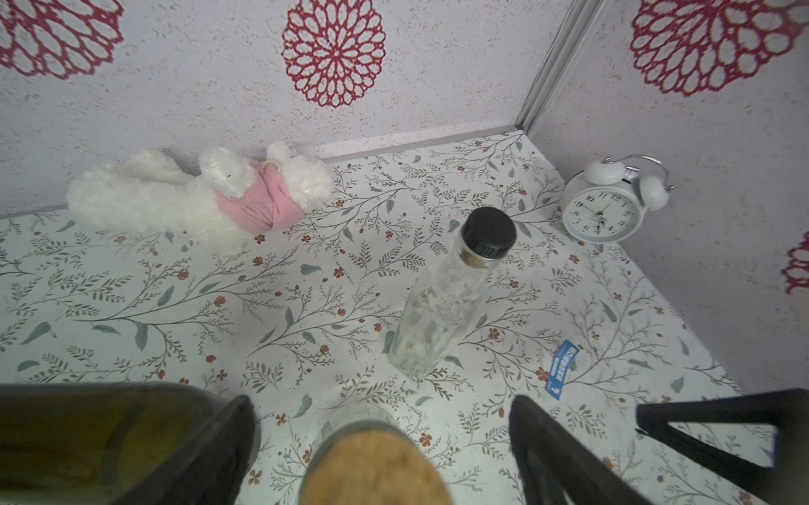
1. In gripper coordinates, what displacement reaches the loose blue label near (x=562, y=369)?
right 0.238 m, down 0.219 m and forward 0.207 m
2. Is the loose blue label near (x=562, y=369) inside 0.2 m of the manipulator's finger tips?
nope
